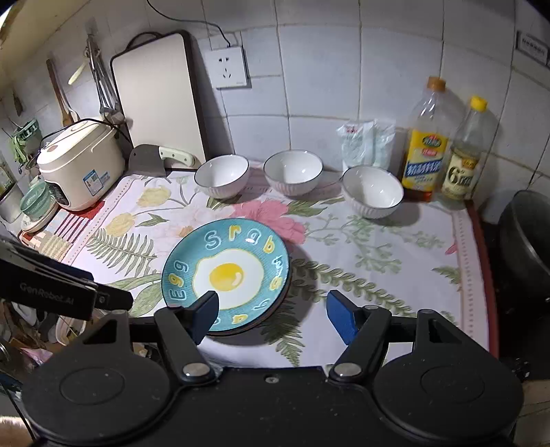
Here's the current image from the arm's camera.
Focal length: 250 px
please estimate depth for the surface at (448, 187)
=> The surface at (448, 187) sits about 0.428 m away.
please estimate depth for the surface at (382, 160)
=> The surface at (382, 160) sits about 0.465 m away.
please estimate depth for the surface at (213, 141)
=> The surface at (213, 141) sits about 0.622 m away.
please estimate depth for the surface at (267, 194)
=> The surface at (267, 194) sits about 0.536 m away.
please estimate depth for the surface at (177, 312)
=> The surface at (177, 312) sits about 0.097 m away.
please estimate depth for the surface at (382, 324)
=> The surface at (382, 324) sits about 0.081 m away.
